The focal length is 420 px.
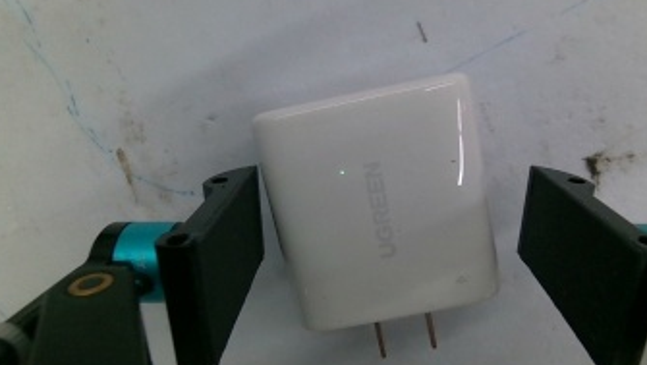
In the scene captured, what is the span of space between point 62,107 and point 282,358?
0.091 metres

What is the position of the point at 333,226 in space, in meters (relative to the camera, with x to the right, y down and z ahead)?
(0.002, 0.009, 0.087)

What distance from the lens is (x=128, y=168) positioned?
117 mm

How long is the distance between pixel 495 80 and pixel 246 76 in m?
0.064

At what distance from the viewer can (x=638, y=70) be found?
100 mm

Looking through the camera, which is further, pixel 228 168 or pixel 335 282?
pixel 228 168

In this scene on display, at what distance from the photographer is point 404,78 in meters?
0.106

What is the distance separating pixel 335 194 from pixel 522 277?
6.3cm

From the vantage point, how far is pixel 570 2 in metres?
0.100

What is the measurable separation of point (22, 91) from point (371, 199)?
0.098 m

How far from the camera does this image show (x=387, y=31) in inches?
4.14

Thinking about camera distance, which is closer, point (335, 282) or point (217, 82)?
point (335, 282)

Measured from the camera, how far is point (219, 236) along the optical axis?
75mm

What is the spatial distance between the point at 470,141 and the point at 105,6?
0.315 feet

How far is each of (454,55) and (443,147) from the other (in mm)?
34

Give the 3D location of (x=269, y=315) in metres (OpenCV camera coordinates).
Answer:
(-0.015, 0.038, 0.120)

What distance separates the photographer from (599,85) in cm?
10.2

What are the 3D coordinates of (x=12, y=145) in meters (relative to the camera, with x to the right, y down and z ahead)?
(-0.083, -0.010, 0.119)

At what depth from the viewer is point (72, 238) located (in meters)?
0.121

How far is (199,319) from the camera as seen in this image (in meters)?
0.069

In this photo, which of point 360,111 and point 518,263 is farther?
point 518,263
